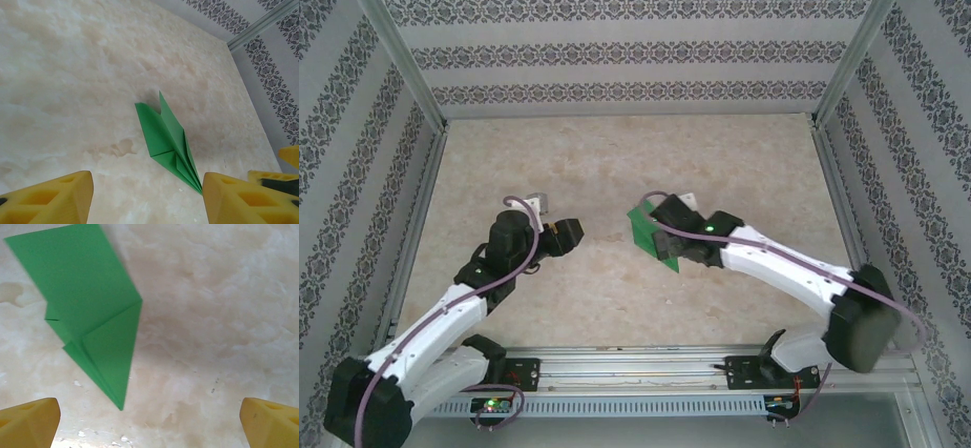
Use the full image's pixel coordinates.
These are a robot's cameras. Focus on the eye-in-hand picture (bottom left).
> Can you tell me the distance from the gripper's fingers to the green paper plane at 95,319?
126 millimetres
